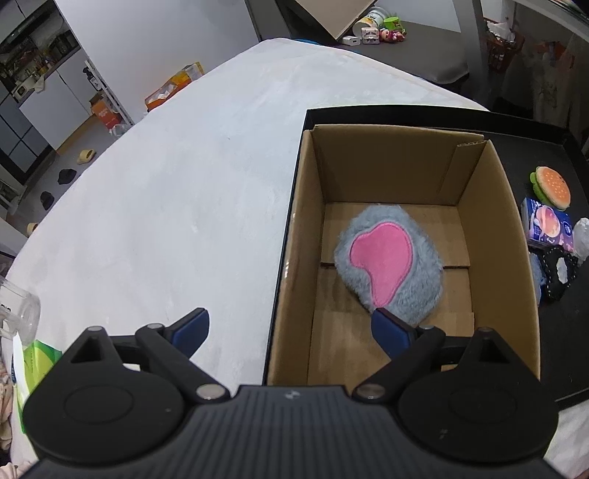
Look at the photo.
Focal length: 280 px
- I'd like the distance from the camera to pixel 457,128.
- 29.2 cm.
- Give the depth of the open brown cardboard box at 490,206 relative to the camera.
- 17.0 cm.
- What depth would a depth sensor at the camera report for pixel 116,88?
- 104.1 cm.
